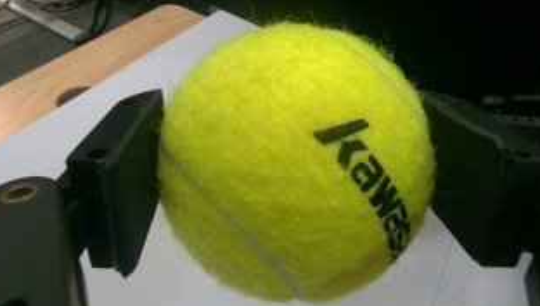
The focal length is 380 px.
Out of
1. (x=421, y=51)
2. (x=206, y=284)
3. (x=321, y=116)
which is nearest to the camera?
(x=321, y=116)

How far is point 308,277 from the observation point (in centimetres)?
6.9

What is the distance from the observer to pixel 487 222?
3.21 inches

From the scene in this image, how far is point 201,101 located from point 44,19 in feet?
6.46

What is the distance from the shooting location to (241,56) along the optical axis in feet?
0.22

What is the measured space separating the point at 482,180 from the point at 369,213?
35mm

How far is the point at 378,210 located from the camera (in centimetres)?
6.4

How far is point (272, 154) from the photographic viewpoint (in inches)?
2.32

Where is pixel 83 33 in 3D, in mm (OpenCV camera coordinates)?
(-816, -524, 1622)

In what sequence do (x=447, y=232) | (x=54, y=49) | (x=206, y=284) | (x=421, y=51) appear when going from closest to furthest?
1. (x=206, y=284)
2. (x=447, y=232)
3. (x=421, y=51)
4. (x=54, y=49)

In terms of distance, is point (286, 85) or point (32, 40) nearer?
point (286, 85)

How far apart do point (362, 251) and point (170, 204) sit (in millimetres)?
39

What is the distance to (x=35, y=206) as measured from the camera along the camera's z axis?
67 mm

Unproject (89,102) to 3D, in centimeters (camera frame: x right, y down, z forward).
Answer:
(-19.3, -5.4, 39.5)

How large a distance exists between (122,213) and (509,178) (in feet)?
0.26

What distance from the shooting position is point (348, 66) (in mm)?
65

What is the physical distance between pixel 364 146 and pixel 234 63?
27mm

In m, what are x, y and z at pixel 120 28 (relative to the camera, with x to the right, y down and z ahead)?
(-0.218, -0.181, 0.539)

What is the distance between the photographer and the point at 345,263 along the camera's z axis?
6.7cm

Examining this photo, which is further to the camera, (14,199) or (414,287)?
(414,287)

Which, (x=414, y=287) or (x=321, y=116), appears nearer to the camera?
(x=321, y=116)

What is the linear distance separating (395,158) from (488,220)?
0.110 feet

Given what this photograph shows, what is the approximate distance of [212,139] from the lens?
0.208 ft
